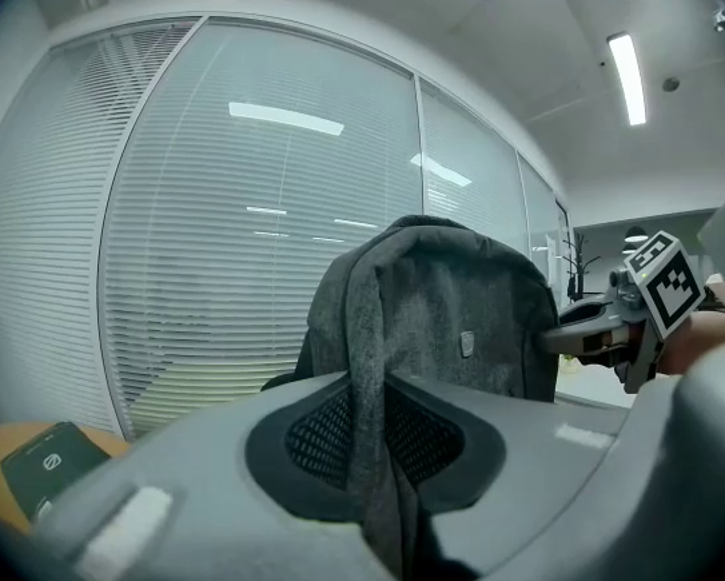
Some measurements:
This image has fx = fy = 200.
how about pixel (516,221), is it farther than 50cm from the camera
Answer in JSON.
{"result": true}
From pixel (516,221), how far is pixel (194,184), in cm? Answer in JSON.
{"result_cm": 168.1}
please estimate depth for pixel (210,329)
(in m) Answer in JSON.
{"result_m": 0.473}
